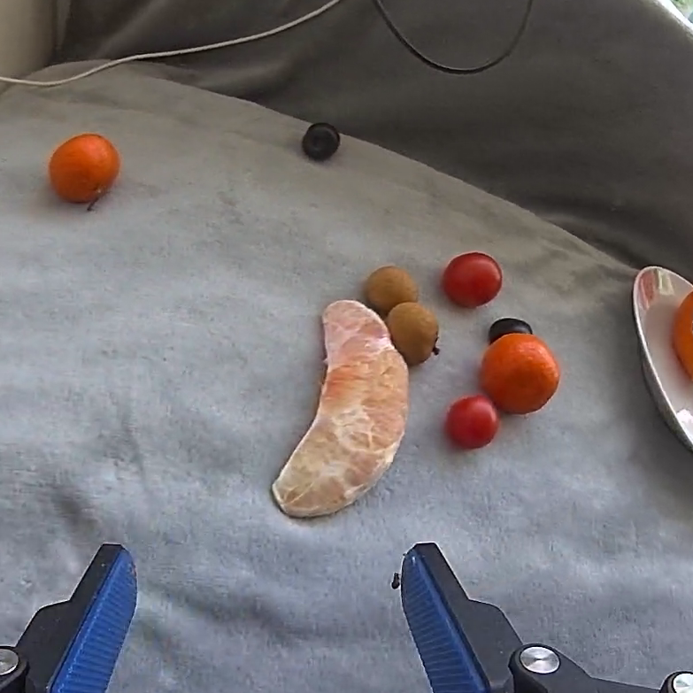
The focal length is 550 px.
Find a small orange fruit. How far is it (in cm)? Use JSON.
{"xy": [85, 165], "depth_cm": 24.2}
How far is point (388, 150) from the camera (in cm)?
33.9
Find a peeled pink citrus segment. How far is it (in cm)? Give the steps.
Position in the image: (350, 442)
Endpoints: (318, 407), (402, 432)
Size in the image = √((402 - 318)² + (432 - 407)²) = 88 px
Actual size ≈ 3.7 cm
Depth = focal length × actual size / size in the image = 550 × 3.7 / 88 = 23.1 cm
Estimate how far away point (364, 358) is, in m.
0.24
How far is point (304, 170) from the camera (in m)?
0.31
